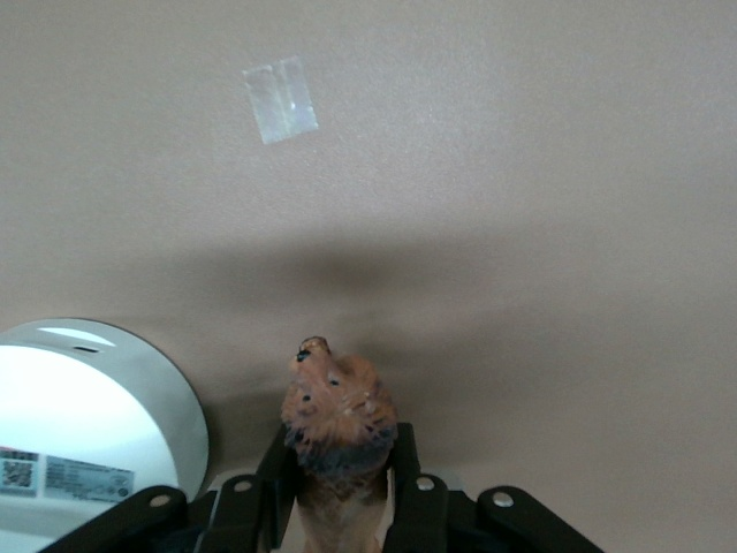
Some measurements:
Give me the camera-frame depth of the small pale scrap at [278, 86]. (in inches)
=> 7.1 inches
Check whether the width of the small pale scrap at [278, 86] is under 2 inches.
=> yep
